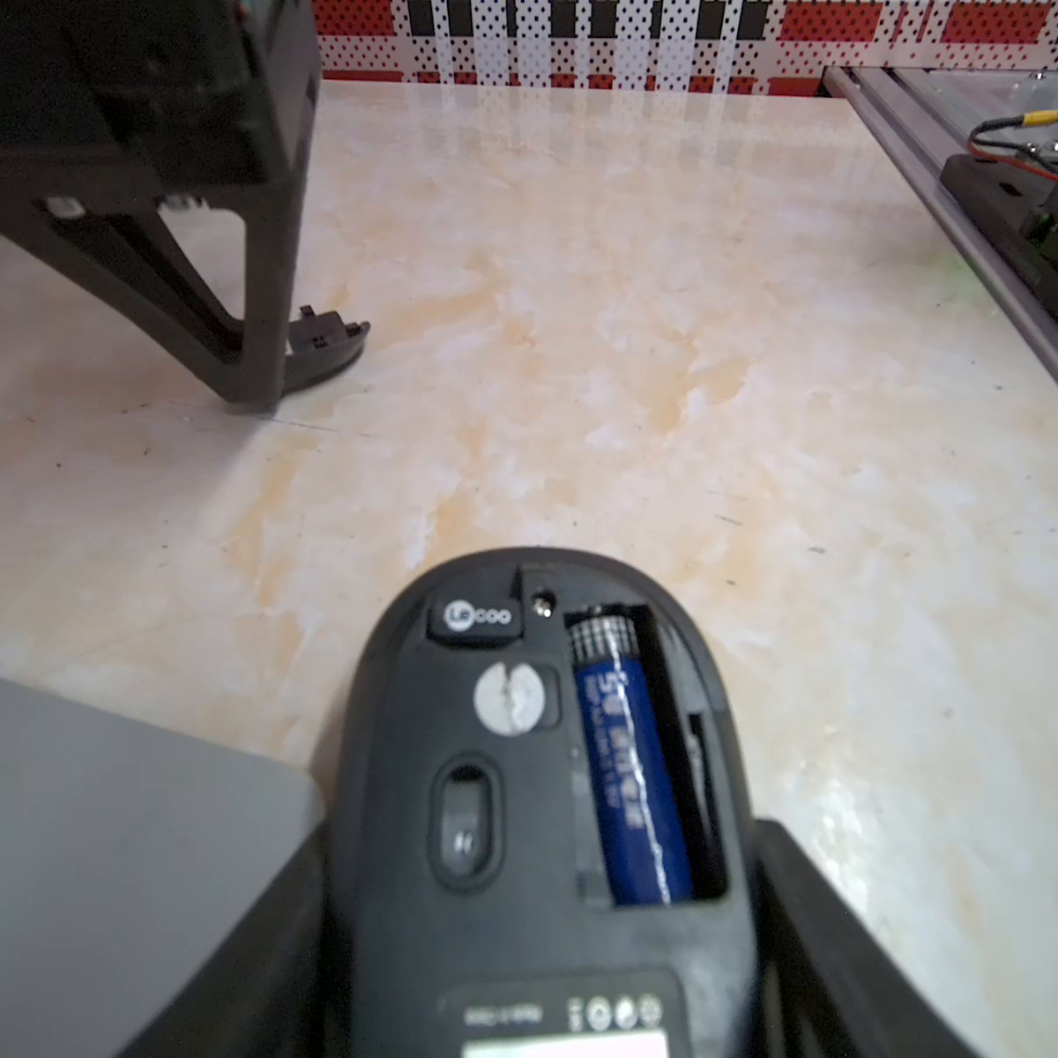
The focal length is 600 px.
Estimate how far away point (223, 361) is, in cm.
15.4
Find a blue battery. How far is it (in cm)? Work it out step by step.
Pixel: (644, 846)
Edge pixels: (591, 768), (662, 754)
Span in pixels = √((662 − 591)² + (768 − 754)²) = 72 px
Real span ≈ 1.0 cm
Depth = focal length × real span / span in pixels = 600 × 1.0 / 72 = 8.3 cm
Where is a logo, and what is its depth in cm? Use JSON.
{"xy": [461, 614], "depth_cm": 9.2}
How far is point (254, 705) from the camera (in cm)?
11.9
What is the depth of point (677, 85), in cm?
46.1
